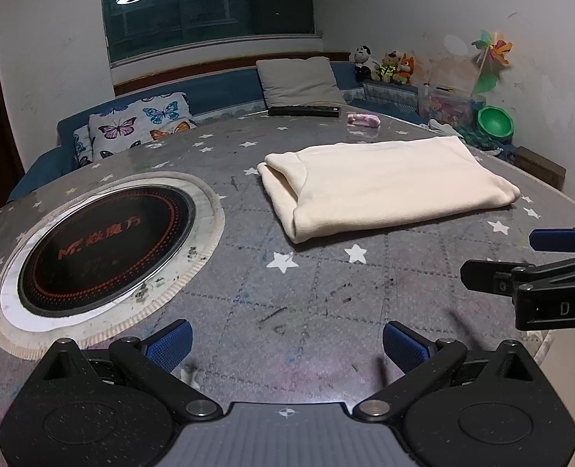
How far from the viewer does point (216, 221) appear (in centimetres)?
28.9

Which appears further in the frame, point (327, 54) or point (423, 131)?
point (327, 54)

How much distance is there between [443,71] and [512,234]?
2066mm

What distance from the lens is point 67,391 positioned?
5.1cm

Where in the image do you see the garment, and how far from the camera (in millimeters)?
[385,186], 278 millimeters

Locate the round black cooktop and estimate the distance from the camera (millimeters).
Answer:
(102, 250), 267 millimeters

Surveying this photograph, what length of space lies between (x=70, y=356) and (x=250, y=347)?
11.4 centimetres

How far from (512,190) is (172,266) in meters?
0.374

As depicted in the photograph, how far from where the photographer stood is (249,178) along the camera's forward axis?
362 millimetres

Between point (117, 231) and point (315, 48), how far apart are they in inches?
120.43

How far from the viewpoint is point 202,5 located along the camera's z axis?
79.10 inches

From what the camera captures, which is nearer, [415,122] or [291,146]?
[291,146]

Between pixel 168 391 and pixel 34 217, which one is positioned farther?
pixel 34 217

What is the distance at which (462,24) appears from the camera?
1.356 m

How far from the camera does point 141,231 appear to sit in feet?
0.958

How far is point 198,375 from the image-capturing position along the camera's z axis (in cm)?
15.4

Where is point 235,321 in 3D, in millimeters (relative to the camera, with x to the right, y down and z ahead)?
(-34, 57, 186)

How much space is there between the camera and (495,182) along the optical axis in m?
0.289

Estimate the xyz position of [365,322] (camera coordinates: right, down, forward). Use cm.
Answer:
(5.0, 5.6, 17.9)
